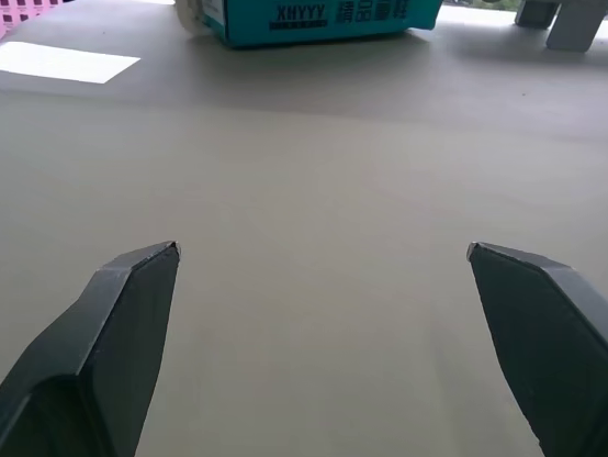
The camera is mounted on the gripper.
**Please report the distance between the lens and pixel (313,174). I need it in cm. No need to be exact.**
About 20cm.

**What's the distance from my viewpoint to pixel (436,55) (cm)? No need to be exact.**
About 37cm.

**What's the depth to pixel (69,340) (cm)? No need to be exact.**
About 6cm.

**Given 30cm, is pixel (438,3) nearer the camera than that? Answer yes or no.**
No.

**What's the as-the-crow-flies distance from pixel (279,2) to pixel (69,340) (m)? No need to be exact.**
About 0.32m.

